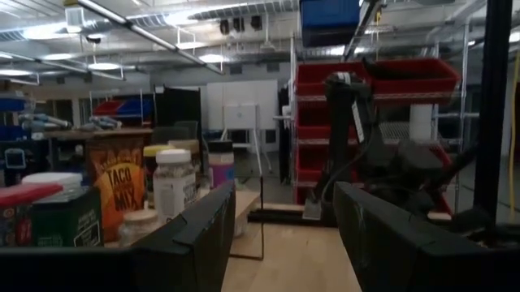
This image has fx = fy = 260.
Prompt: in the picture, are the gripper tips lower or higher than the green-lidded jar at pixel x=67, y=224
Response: The gripper tips are higher in the picture.

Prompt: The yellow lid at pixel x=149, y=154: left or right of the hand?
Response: Confirmed: left.

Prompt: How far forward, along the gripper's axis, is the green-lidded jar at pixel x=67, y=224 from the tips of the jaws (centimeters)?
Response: Around 8 cm to go.

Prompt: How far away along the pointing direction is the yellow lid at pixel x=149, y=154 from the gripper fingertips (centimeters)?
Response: The yellow lid at pixel x=149, y=154: 26 cm.

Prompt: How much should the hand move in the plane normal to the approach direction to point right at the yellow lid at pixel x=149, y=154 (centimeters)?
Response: It's 18 cm left and 8 cm down.

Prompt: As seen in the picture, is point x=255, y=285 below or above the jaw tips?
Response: Point x=255, y=285 appears below the jaw tips in the picture.

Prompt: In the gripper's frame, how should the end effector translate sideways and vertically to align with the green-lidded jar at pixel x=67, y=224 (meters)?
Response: Go 0.16 m left and 0.07 m down.

